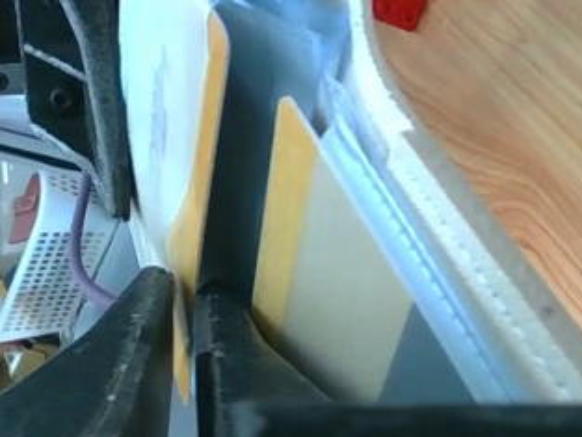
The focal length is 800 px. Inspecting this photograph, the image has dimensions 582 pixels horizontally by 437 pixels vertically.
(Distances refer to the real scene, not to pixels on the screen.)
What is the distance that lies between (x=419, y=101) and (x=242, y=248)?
0.338 m

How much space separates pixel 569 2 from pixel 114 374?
1.078 ft

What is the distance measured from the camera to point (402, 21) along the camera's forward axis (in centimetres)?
46.4

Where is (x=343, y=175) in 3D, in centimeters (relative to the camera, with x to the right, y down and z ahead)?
(0.6, -0.5, 9.6)

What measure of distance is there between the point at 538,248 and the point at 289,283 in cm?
25.8

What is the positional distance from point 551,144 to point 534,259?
0.051 meters

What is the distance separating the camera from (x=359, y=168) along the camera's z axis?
0.093 meters

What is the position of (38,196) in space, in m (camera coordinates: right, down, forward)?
(-0.292, -0.026, 0.894)

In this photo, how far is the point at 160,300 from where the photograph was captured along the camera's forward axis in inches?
4.97

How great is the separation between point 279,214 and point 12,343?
91.5 cm

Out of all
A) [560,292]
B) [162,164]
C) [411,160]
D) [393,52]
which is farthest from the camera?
[393,52]

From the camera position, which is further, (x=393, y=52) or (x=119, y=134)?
(x=393, y=52)

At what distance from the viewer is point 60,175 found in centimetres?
83.8

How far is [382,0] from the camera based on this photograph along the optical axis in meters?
0.457

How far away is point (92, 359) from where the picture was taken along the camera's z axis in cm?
9.7

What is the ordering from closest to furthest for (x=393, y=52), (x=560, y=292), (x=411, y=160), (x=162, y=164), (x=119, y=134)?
(x=411, y=160) < (x=162, y=164) < (x=119, y=134) < (x=560, y=292) < (x=393, y=52)

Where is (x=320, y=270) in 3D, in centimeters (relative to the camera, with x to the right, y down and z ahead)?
(0.4, 0.7, 10.4)

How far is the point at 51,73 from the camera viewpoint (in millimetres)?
221

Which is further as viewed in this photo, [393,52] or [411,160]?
[393,52]

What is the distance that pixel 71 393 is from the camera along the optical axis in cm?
8.6

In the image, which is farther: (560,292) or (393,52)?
(393,52)

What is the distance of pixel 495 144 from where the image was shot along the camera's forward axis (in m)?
0.389

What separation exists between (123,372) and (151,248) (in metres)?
0.076
